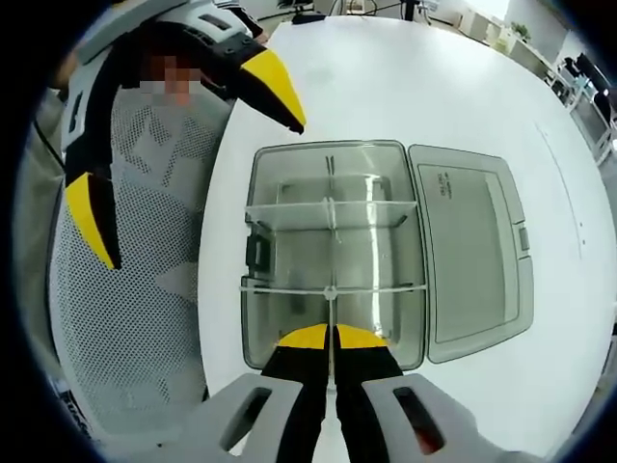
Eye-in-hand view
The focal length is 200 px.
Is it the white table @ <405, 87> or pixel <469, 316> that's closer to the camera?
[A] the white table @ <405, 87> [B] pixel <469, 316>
B
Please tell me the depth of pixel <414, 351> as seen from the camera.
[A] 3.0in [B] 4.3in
B
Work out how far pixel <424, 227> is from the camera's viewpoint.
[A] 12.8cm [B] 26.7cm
A
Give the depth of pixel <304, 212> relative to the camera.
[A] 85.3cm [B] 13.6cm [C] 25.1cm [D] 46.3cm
B
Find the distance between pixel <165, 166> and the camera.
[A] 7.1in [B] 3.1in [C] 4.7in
A
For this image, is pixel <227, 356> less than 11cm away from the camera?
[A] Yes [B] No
B
